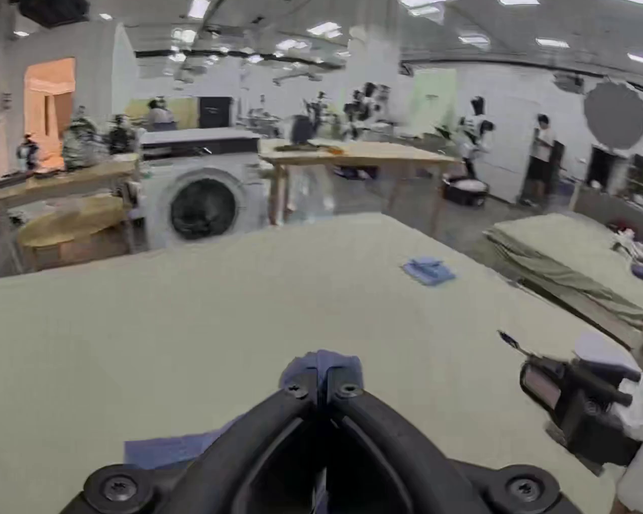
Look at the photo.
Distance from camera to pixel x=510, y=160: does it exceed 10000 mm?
No.
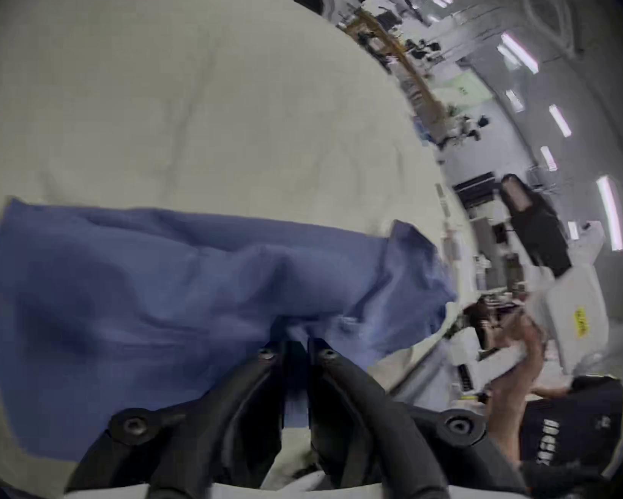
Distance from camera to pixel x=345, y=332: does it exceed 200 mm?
No.
